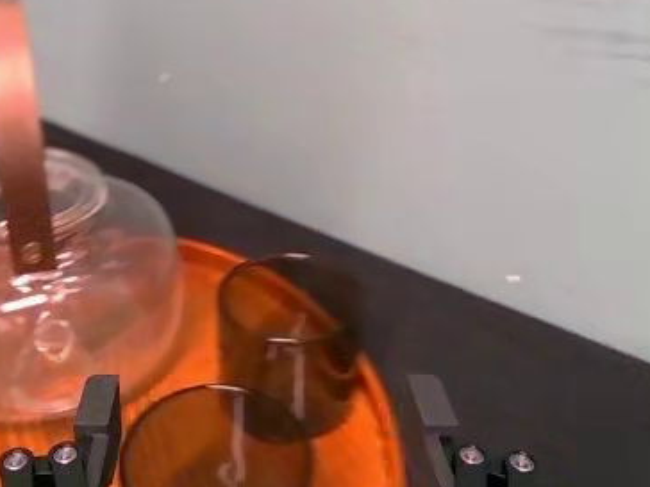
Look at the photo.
[INFO] estimated depth of the point at (565, 464): 32.8 cm
[INFO] Euclidean distance the point at (266, 122) to the point at (143, 291): 21.2 cm
[INFO] distance from camera to the point at (266, 122): 49.9 cm
[INFO] depth difference (the point at (347, 156) farther than the point at (583, 8)): 11.9 cm
